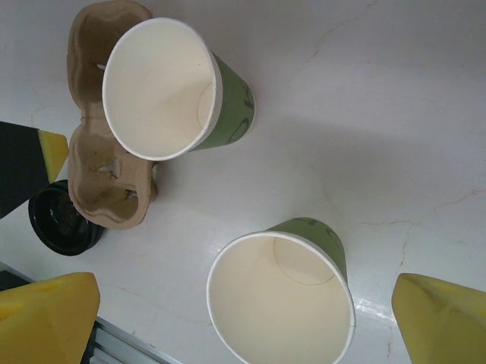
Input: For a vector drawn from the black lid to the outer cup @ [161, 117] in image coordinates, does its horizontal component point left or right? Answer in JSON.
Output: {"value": "right"}
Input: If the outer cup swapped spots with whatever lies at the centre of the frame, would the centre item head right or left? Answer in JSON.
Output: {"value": "left"}
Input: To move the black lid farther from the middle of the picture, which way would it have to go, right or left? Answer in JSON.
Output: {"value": "left"}
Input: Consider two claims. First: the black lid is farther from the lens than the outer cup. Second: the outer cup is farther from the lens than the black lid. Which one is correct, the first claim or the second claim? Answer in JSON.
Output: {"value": "the first claim"}
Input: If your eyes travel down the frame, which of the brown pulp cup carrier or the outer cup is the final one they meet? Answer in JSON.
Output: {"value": "the brown pulp cup carrier"}
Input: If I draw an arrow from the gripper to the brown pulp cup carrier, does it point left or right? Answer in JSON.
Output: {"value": "left"}
